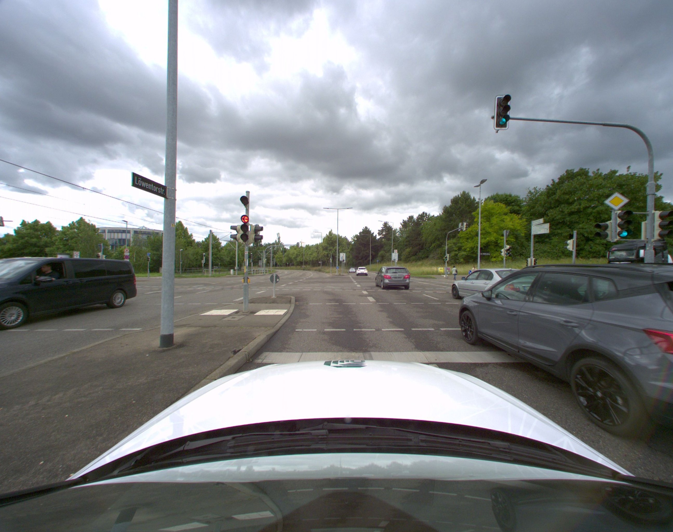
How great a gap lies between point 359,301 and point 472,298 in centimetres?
625

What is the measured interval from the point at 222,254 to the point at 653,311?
77098 millimetres

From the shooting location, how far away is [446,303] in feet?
32.4

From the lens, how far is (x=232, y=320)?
6.92 metres

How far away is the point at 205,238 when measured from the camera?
6949cm

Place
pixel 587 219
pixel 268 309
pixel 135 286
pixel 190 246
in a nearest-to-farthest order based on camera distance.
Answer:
pixel 268 309 < pixel 135 286 < pixel 587 219 < pixel 190 246

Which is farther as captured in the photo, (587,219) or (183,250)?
(183,250)

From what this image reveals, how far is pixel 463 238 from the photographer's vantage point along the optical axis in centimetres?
5004

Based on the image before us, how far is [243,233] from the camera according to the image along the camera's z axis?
8.04 m

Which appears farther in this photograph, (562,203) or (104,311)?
(562,203)

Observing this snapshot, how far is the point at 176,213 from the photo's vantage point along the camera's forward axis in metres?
4.49

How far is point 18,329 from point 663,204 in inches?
2694

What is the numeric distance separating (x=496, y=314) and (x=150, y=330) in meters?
7.06

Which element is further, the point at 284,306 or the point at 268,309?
the point at 284,306

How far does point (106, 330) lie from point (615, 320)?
904 centimetres

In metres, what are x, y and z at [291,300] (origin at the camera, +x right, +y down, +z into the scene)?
(-2.09, 1.49, 10.57)

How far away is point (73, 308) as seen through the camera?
786cm

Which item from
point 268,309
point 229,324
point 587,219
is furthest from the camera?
point 587,219

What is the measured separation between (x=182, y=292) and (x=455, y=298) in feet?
49.9

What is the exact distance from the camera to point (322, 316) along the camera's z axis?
774 cm

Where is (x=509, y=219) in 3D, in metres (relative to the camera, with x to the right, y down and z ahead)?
(28.73, -7.53, 42.92)

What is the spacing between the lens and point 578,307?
272 centimetres

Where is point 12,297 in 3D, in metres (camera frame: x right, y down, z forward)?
(-8.57, 0.85, 6.56)
